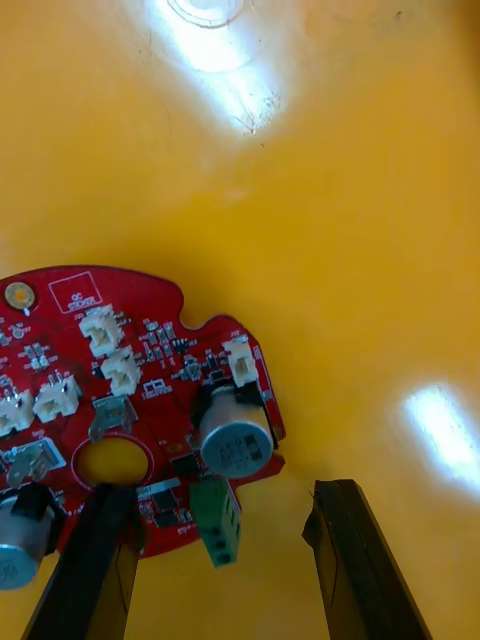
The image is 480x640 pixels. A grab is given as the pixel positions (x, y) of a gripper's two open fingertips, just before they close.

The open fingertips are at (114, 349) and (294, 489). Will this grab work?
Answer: Yes

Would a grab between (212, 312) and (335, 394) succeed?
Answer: No

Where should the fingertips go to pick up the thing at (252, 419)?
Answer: [[173, 364], [299, 434]]

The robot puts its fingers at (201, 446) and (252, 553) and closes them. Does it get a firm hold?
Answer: No

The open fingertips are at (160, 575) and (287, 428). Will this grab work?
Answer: No

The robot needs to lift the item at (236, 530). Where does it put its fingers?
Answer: [[164, 523], [273, 492]]

